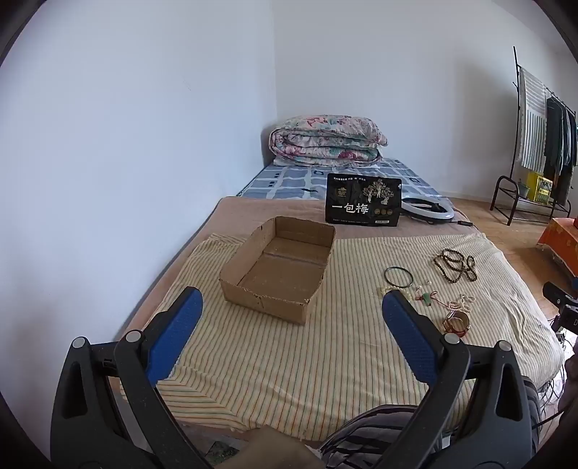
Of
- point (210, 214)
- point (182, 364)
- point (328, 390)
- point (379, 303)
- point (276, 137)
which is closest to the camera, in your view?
point (328, 390)

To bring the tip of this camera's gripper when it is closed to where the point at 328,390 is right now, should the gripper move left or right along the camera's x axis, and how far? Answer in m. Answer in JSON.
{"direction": "right", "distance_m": 0.054}

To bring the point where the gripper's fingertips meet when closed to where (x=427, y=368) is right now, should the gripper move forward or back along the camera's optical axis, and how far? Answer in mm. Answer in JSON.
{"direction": "back", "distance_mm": 71}

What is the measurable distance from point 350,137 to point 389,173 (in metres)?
0.331

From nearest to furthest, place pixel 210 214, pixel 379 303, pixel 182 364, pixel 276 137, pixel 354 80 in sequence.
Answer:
1. pixel 182 364
2. pixel 379 303
3. pixel 210 214
4. pixel 276 137
5. pixel 354 80

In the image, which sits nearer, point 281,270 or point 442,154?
point 281,270

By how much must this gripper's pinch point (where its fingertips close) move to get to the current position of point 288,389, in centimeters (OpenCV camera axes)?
(-0.3, 19.1, 12.2)

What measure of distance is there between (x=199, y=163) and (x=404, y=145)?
65.88 inches

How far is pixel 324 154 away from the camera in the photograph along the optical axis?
1.312 m

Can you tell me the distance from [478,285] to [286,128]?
122.1cm

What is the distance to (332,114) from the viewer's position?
160.2cm

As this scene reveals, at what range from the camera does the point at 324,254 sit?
1.714ft

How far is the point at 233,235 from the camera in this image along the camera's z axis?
0.612 meters

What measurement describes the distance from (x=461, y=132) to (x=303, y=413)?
226.7 centimetres

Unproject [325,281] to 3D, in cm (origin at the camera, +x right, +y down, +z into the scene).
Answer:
(7.3, 11.1, 45.0)

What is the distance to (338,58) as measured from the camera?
135.3cm

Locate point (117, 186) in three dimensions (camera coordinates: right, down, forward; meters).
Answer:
(-0.333, -0.079, 0.329)

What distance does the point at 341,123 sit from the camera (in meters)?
1.212

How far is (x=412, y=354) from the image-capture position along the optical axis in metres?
0.073

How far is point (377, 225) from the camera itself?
64.8cm

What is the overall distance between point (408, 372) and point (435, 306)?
0.166 metres

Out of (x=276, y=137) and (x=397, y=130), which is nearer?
(x=276, y=137)

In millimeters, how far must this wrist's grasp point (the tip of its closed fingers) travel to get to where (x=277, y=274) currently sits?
339

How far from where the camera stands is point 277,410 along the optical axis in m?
0.222

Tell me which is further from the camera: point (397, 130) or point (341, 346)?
point (397, 130)

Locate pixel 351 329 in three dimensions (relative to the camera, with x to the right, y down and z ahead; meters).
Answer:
(0.104, 0.174, 0.341)

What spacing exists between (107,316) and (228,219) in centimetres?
47.7
